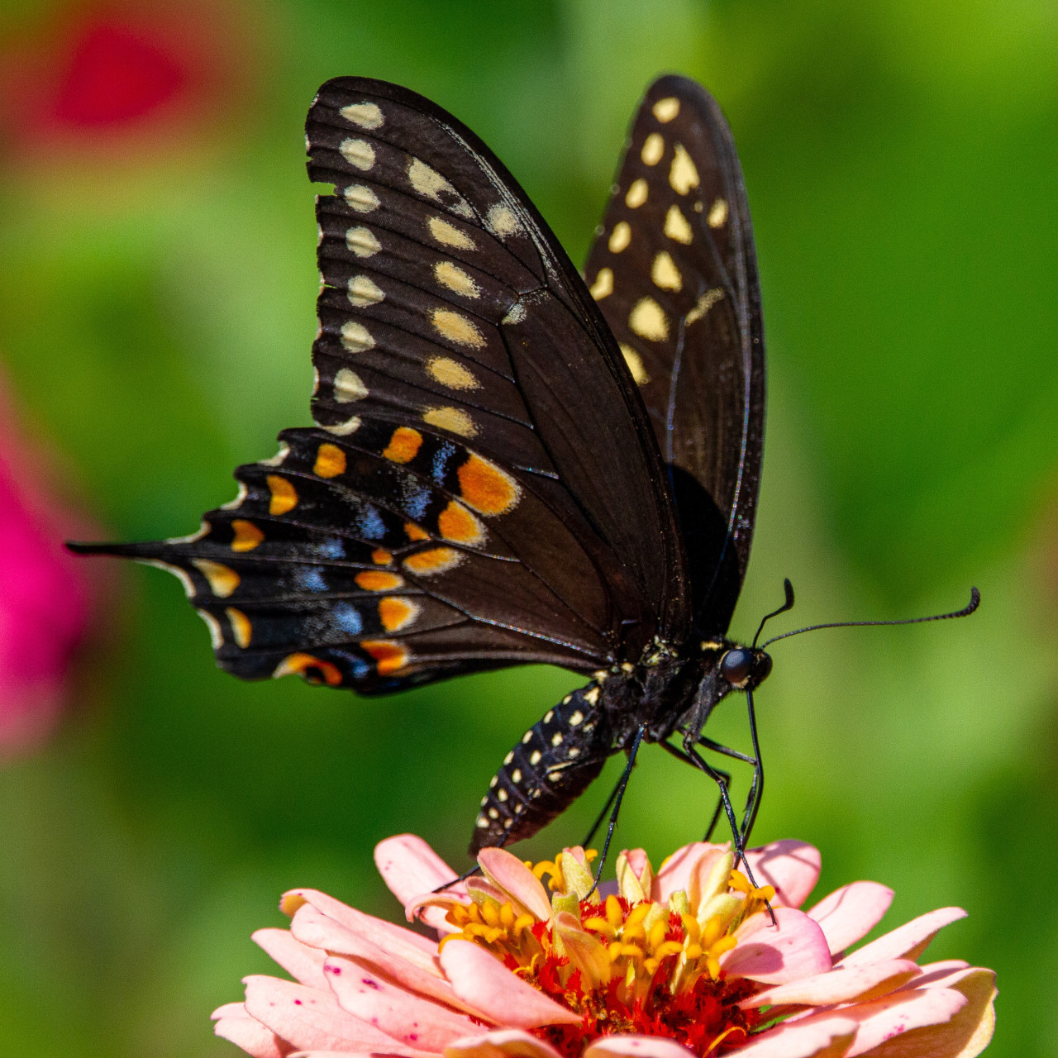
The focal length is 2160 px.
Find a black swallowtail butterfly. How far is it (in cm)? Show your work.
Location: (510, 446)
Endpoints: (473, 849), (658, 82)
Size in pixels = sqrt((658 - 473)^2 + (849 - 82)^2) = 789 px
Real size ≈ 5.3 cm
Distance = focal length * real size / size in pixels = 2160 * 5.3 / 789 = 14.5 cm
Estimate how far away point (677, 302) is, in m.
0.153
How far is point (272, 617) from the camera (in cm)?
14.8
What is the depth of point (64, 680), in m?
0.190
